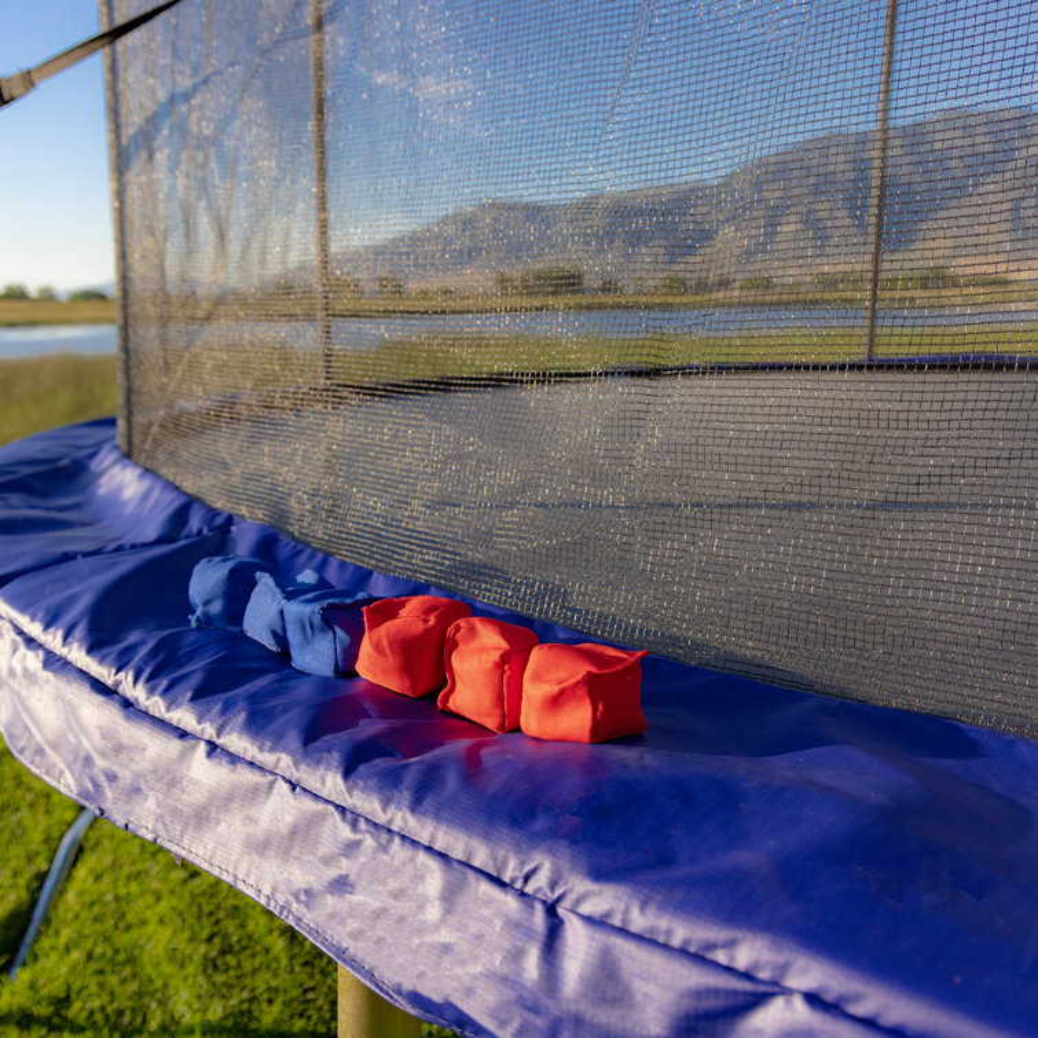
Q: The red bean bag located at (582, 693) is how far from the camera?
A: 76.6 cm
Q: Say the depth of the spot at pixel (211, 848).
A: 79.8 cm
Q: distance camera the spot at pixel (428, 84)
A: 108.5 cm
Q: Next, the distance between the red bean bag located at (582, 693) and the spot at pixel (428, 84).
A: 54.5 cm
Q: Estimate depth: the spot at pixel (189, 880).
A: 104.4 cm
Q: Quick check: how far is the spot at pixel (399, 532) from the spot at pixel (211, 848)?
A: 36.2 cm
Q: The spot at pixel (399, 532) is how far from the camera?
A: 110.3 cm
